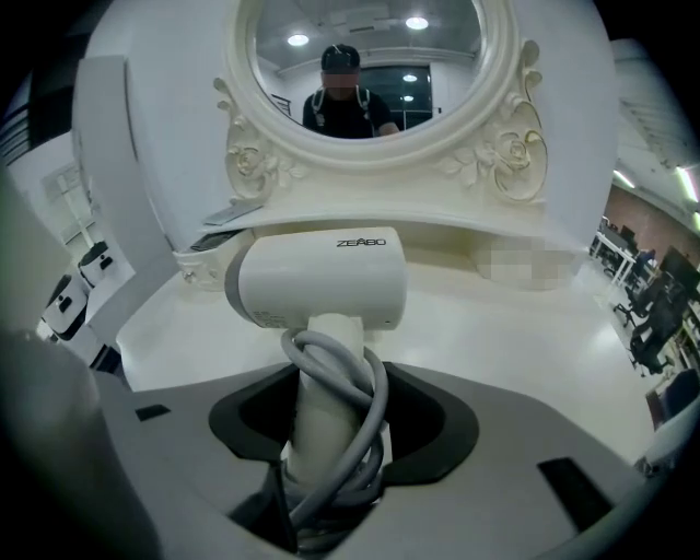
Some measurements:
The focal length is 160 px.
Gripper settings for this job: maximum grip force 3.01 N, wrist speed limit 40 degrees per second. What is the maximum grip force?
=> The maximum grip force is 3.01 N.
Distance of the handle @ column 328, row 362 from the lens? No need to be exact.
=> 9 cm
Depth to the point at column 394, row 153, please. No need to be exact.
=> 23 cm
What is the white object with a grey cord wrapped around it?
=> It is a hair dryer.
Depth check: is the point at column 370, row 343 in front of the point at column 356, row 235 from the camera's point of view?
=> no
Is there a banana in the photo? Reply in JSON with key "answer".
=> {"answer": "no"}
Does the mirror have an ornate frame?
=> Yes, the mirror's frame has carved flowers and leaves.
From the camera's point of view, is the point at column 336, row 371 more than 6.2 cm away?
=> yes
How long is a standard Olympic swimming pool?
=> A standard Olympic swimming pool is 50 metres long.
